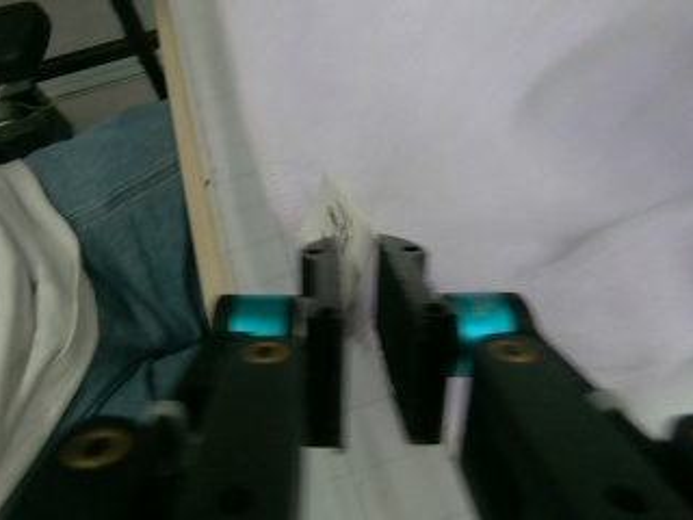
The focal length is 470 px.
- How far is point <642, 59> from me, looking through this camera? Roughly is fine.
- 23 centimeters
- How far is point <271, 250> from me, looking through this camera? Roughly is fine.
- 20 centimeters
- How far is point <425, 490> from me, looking through this camera? Roughly is fine.
- 15 centimeters
- How far is point <663, 163> from me, looking through this camera? Roughly is fine.
- 20 centimeters
